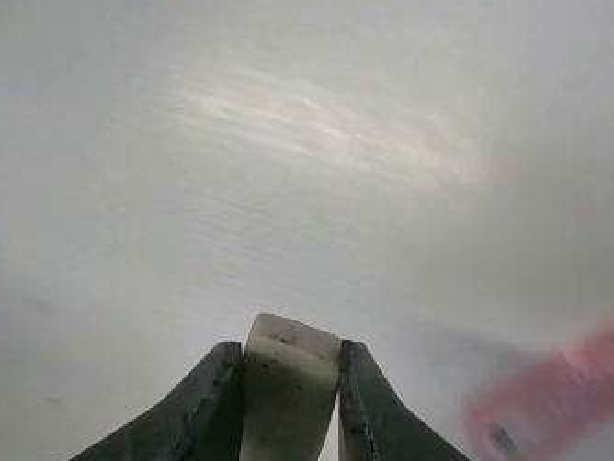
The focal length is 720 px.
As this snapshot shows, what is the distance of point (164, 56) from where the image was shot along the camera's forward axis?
0.964 ft

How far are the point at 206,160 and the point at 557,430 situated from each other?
0.164m

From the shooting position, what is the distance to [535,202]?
25.1 cm

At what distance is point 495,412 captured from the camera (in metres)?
0.250

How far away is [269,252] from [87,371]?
0.097m

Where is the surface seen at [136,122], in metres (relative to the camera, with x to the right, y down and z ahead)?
(-0.069, -0.044, 0.297)

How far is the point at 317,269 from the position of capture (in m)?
0.274

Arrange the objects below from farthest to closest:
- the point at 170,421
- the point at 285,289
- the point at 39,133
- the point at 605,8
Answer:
the point at 39,133, the point at 285,289, the point at 605,8, the point at 170,421

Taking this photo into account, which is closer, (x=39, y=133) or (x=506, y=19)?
(x=506, y=19)

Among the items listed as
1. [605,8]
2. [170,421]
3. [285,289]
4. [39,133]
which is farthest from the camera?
[39,133]

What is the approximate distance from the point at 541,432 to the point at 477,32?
0.142m

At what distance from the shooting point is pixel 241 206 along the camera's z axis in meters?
0.283

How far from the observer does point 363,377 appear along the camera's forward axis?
121 millimetres

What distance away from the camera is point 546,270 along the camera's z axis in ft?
0.819

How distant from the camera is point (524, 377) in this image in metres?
0.251

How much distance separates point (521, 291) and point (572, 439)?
0.054m

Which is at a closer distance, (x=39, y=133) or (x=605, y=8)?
(x=605, y=8)

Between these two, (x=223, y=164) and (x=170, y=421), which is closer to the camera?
(x=170, y=421)

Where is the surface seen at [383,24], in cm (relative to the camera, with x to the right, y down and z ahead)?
(2.8, -7.5, 26.8)

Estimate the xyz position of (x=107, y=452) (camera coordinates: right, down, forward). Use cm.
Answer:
(-2.4, 2.7, 8.7)

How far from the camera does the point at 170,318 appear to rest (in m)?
0.292

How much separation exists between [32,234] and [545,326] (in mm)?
213

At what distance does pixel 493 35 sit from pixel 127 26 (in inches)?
5.73
